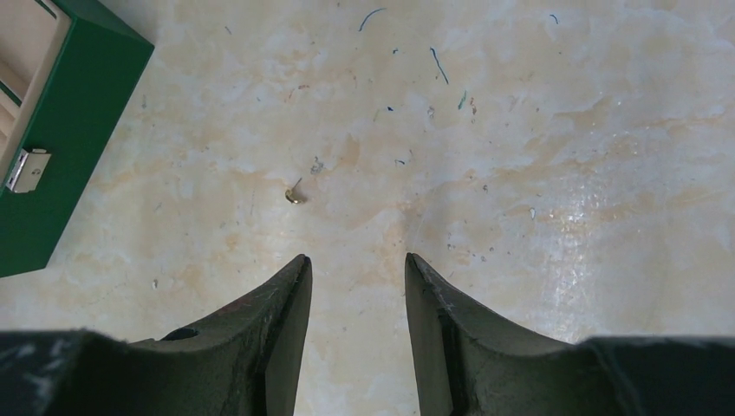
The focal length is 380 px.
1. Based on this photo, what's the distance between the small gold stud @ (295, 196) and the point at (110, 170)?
approximately 16.9 cm
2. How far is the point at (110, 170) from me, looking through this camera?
approximately 30.6 cm
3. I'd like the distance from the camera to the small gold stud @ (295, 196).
approximately 26.0 cm
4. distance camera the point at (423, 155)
approximately 23.3 cm
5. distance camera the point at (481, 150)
approximately 22.3 cm
